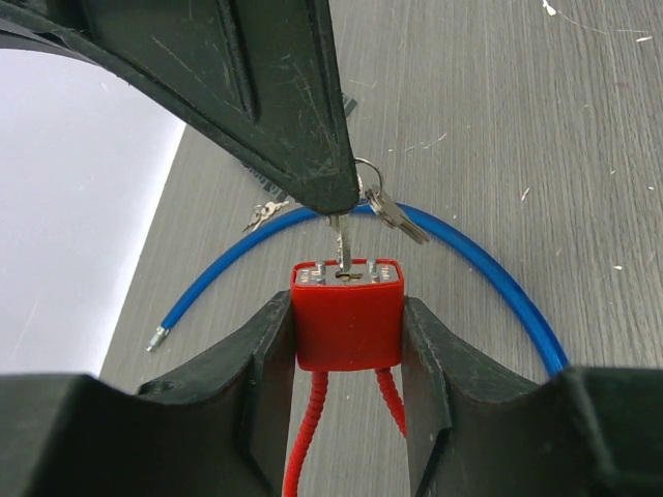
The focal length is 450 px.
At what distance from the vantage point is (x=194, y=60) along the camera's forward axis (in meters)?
0.111

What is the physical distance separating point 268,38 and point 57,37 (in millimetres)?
48

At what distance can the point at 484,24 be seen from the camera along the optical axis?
37.9 centimetres

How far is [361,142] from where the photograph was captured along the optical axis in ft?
1.386

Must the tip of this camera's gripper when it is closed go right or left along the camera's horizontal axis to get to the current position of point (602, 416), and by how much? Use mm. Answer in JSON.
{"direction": "right", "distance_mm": 16}

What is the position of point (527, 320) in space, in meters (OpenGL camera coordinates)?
(0.110, -0.040, -0.244)

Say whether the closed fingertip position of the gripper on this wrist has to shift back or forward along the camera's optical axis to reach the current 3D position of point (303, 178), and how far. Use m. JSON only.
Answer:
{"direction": "back", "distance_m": 0.027}

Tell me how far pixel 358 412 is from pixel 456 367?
23.6 centimetres

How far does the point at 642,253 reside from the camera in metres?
0.227

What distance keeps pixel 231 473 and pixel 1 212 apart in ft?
2.026

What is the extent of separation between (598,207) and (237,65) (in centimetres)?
22.9

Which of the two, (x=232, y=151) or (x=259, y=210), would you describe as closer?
(x=232, y=151)

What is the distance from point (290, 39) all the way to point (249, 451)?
0.310 ft

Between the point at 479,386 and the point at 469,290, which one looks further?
the point at 469,290

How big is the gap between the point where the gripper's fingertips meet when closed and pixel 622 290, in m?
0.168

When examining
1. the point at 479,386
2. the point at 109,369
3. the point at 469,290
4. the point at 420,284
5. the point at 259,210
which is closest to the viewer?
the point at 479,386

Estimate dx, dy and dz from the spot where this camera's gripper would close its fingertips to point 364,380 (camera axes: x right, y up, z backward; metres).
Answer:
(0.018, -0.073, -0.161)

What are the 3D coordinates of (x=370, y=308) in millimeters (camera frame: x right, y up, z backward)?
(11, -17, -129)

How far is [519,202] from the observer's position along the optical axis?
0.288 meters

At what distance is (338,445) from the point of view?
0.302 meters

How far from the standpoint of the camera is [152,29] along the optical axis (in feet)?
0.354

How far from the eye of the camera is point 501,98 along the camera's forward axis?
0.333 m

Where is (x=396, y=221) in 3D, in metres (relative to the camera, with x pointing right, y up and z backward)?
(0.020, 0.009, -0.140)

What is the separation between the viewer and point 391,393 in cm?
15.3

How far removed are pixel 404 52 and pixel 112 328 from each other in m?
0.495

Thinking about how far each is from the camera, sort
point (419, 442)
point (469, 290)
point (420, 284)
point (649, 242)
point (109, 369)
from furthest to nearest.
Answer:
point (109, 369)
point (420, 284)
point (469, 290)
point (649, 242)
point (419, 442)

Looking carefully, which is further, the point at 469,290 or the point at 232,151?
the point at 469,290
